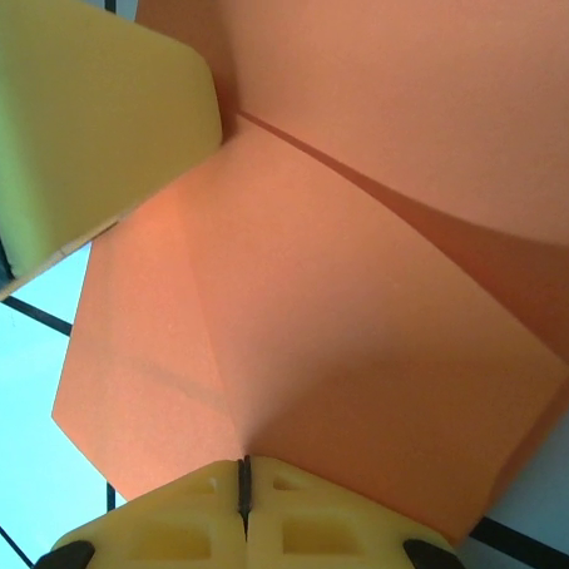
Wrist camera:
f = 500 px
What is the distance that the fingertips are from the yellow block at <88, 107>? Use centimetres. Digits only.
7.0
